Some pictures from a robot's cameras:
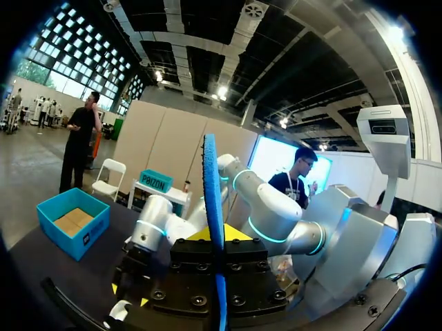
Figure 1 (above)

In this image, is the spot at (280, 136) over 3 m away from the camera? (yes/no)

yes

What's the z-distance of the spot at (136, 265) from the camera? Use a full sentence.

In camera coordinates, the spot at (136, 265) has a depth of 0.30 m.

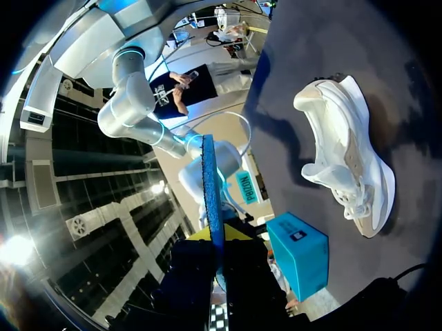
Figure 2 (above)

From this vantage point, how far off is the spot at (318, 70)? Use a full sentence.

The spot at (318, 70) is at a depth of 0.19 m.

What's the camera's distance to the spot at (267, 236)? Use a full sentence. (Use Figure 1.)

Seen from the camera, the spot at (267, 236) lies at a depth of 0.32 m.

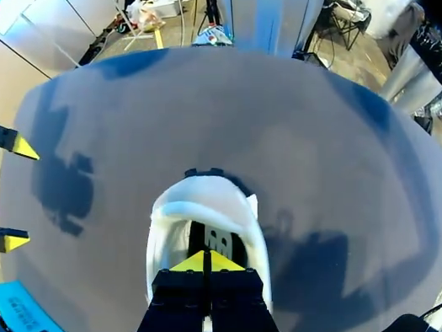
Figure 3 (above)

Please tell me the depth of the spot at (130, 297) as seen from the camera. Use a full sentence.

The photo places the spot at (130, 297) at a depth of 0.17 m.

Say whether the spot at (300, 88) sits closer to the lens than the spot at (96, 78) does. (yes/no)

yes

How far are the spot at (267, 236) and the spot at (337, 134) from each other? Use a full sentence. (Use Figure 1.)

The distance from the spot at (267, 236) to the spot at (337, 134) is 6.70 m.

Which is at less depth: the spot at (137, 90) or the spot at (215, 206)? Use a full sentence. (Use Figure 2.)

Of the spot at (137, 90) and the spot at (215, 206), the shallower in depth is the spot at (215, 206).

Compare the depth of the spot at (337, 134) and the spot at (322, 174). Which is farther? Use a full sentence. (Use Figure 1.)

Of the spot at (337, 134) and the spot at (322, 174), the more remote from the camera is the spot at (337, 134).

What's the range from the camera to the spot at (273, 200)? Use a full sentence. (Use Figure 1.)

The spot at (273, 200) is at a depth of 0.33 m.

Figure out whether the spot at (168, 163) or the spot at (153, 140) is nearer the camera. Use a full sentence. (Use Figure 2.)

Measured from the camera, the closer of the spot at (153, 140) and the spot at (168, 163) is the spot at (153, 140).

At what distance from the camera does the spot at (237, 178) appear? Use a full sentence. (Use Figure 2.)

The scene depth at the spot at (237, 178) is 1.82 m.

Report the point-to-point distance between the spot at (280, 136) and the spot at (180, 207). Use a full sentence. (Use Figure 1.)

Measured in 3D, the distance from the spot at (280, 136) to the spot at (180, 207) is 6.47 m.

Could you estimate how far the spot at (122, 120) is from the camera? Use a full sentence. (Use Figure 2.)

By my estimate, the spot at (122, 120) is 0.32 m from the camera.

